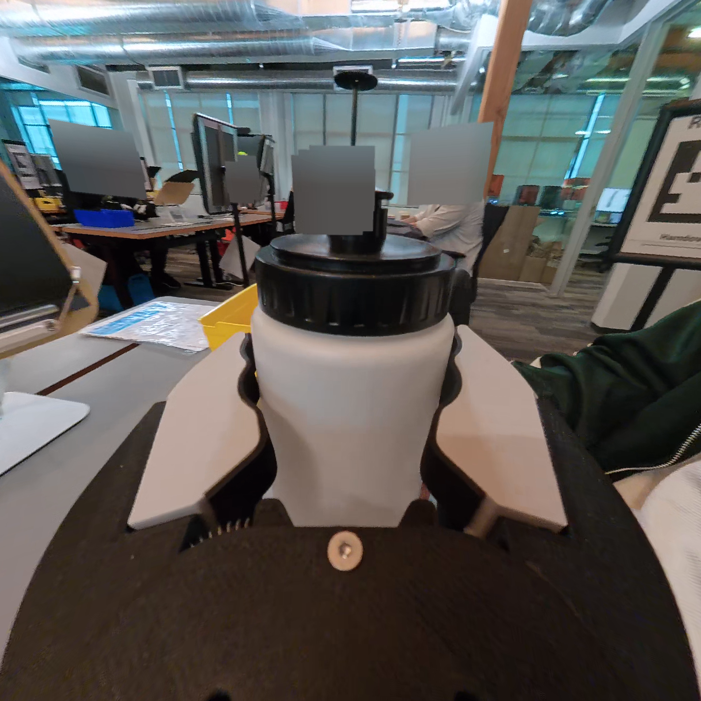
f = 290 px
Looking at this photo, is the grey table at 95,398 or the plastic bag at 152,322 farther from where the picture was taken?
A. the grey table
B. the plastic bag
B
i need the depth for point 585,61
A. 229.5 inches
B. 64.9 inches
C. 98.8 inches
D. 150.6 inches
D
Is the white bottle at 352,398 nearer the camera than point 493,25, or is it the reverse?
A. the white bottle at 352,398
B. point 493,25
A
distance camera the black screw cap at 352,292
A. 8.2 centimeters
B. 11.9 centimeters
A
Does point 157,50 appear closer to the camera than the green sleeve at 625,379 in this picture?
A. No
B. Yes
A
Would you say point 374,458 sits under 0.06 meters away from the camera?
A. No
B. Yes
A
